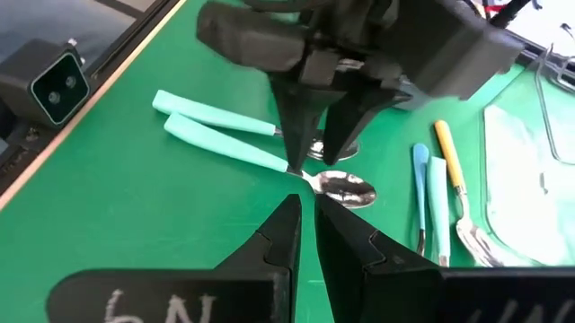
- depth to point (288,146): 0.207 metres.
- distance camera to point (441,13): 0.125 metres.
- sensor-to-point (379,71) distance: 0.183 metres.
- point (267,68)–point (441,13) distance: 0.079 metres.
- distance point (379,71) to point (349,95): 0.035 metres.
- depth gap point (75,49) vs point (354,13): 0.066 metres.
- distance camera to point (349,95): 0.215 metres.
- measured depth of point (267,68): 0.129 metres.
